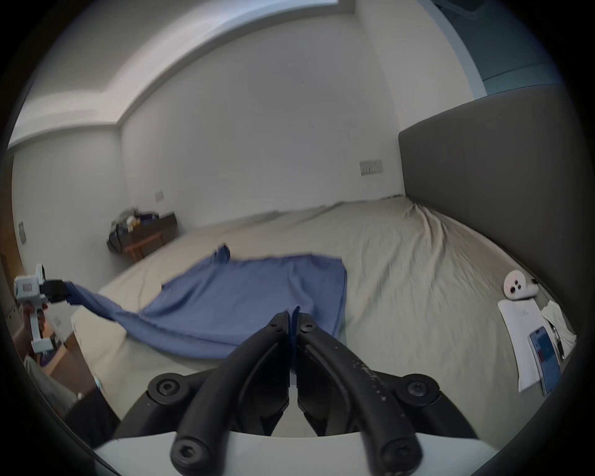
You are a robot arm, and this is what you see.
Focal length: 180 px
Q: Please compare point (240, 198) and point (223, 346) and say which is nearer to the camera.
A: point (223, 346)
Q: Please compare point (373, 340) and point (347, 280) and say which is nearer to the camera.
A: point (373, 340)
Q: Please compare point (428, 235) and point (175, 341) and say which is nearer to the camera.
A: point (175, 341)
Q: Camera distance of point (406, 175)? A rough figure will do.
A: 1064 millimeters
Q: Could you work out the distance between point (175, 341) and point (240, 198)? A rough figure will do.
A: 1330 millimeters
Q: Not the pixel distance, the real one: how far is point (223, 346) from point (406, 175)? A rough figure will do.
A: 1388 millimeters
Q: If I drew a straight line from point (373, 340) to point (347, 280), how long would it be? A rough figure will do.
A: 195 millimeters
